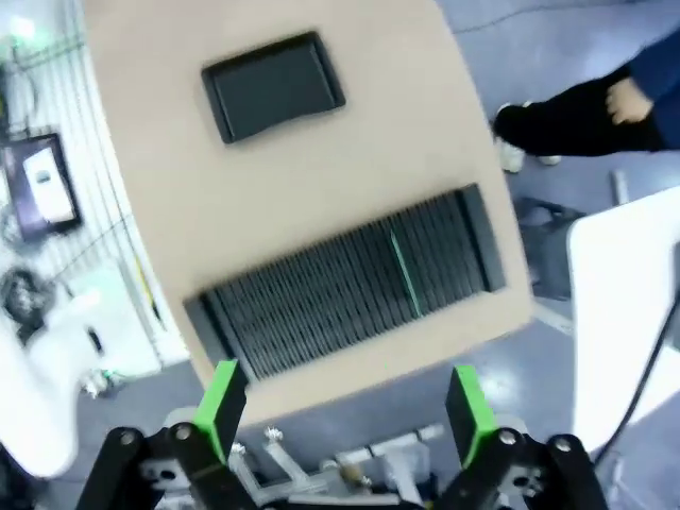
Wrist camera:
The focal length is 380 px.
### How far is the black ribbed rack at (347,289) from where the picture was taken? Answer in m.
0.581 metres.

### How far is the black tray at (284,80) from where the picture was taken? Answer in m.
0.538 metres.

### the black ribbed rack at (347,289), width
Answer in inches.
6.6 inches.

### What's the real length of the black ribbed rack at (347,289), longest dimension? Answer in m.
0.477 metres.

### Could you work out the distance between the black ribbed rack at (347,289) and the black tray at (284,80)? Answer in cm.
34.2 centimetres.

